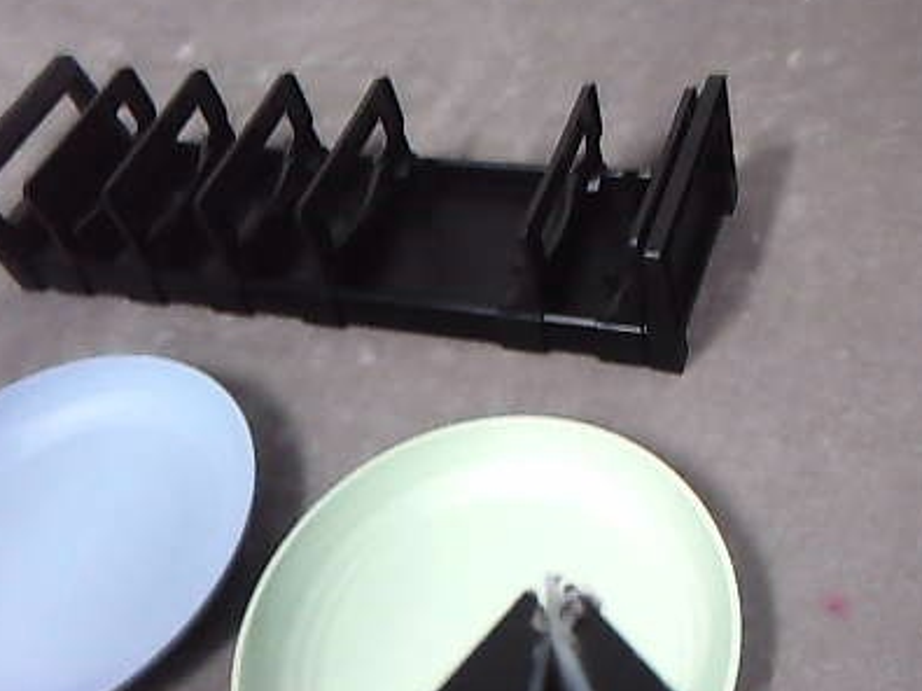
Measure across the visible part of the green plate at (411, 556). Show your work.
Real span ≈ 20.1 cm
Opposite edges: (238, 643), (724, 549)
Span in the image = √((724 - 238)² + (643 - 549)²) = 495 px
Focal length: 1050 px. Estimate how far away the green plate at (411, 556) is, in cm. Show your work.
Depth = focal length × real span / span in the image = 1050 × 20.1 / 495 = 42.6 cm
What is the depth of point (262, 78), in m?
0.701
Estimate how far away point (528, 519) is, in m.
0.459
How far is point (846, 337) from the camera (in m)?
0.479
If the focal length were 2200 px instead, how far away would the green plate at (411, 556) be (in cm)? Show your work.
Depth = focal length × real span / span in the image = 2200 × 20.1 / 495 = 89.3 cm
